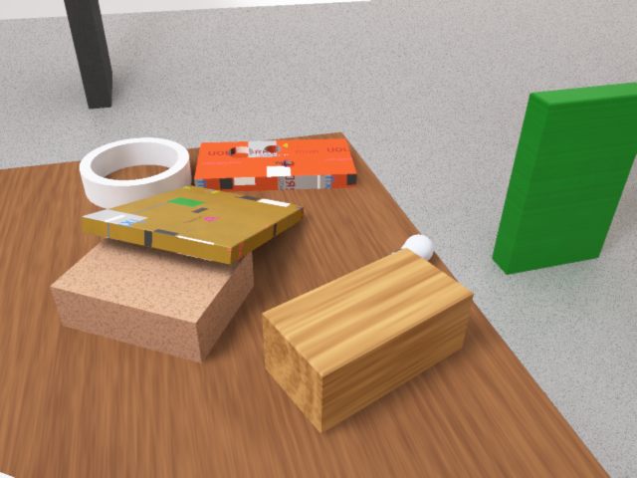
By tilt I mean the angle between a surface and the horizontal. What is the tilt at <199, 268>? 0°
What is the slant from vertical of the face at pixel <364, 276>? 90°
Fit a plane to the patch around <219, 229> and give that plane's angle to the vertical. 71°
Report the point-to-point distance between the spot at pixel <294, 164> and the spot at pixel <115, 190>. 0.158 metres
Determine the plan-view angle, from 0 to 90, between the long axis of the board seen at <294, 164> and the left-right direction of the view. 5°
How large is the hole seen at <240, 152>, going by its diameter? 0.025 metres
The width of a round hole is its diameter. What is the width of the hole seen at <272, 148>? 0.017 metres
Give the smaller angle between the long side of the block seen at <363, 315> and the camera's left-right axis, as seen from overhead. 36°
